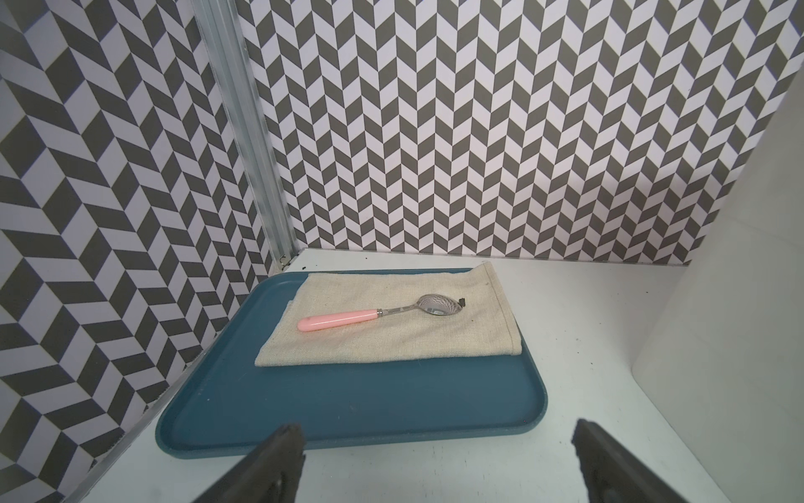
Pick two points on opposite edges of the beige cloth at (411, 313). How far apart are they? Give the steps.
Physical size ≈ 26.5 cm
Edges: (280, 320), (510, 308)
Apparent size = √((510 - 280)² + (320 - 308)²) = 230 px
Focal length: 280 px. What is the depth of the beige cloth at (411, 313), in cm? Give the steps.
Depth = focal length × physical size / apparent size = 280 × 26.5 / 230 = 32.3 cm
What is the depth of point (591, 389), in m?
0.265
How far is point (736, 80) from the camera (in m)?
0.369
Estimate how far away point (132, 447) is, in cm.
22.3
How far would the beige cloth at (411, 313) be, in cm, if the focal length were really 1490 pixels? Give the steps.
Depth = focal length × physical size / apparent size = 1490 × 26.5 / 230 = 171.7 cm
